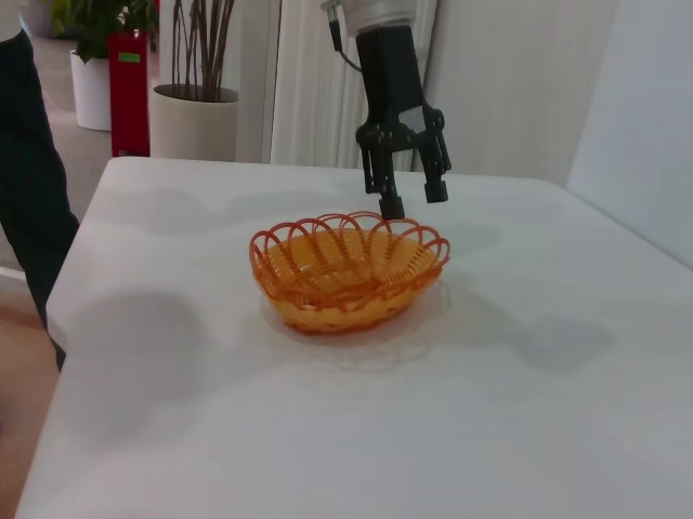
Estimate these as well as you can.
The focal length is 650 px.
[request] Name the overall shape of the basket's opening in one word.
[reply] Oval
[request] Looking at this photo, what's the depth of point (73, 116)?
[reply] 387.4 cm.
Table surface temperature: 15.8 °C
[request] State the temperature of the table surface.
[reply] 15.8 °C
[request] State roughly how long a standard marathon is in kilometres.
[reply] About 42.2 km
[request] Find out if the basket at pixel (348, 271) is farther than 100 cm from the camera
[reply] No.
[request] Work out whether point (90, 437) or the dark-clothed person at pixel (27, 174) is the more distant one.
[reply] The dark-clothed person at pixel (27, 174).
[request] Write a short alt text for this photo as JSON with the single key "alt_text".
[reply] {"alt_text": "An orange woven basket on a white table with a black robot gripper behind it"}
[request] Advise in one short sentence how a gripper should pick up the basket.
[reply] Grip the rim gently so the thin woven loops don't bend or break.
